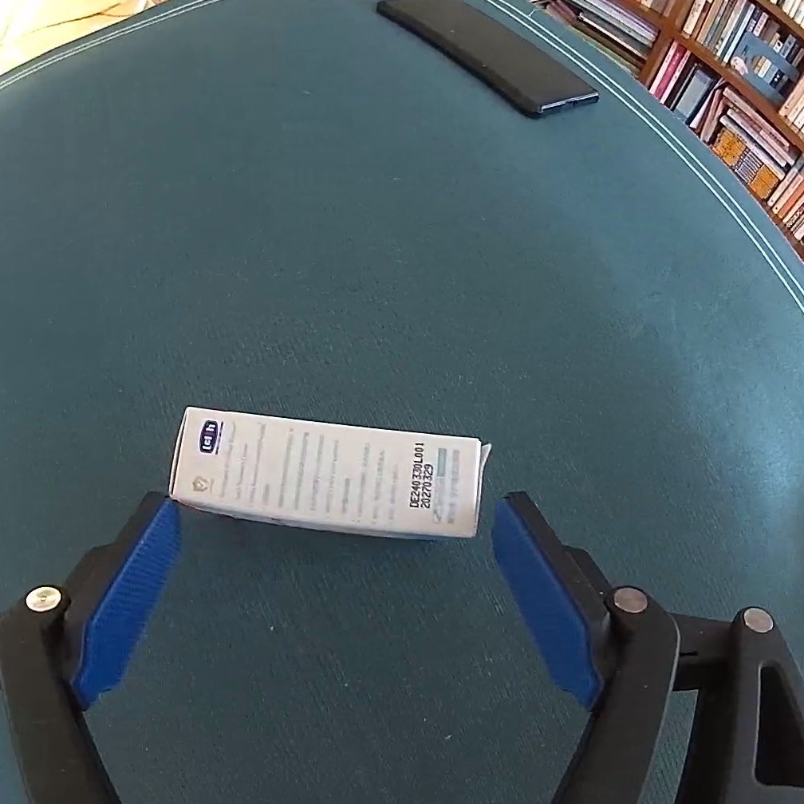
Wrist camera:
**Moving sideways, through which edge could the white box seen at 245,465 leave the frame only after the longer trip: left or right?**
right

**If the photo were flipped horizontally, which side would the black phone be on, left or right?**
left

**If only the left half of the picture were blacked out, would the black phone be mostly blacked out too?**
no

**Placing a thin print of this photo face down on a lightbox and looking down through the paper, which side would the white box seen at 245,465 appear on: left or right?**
right

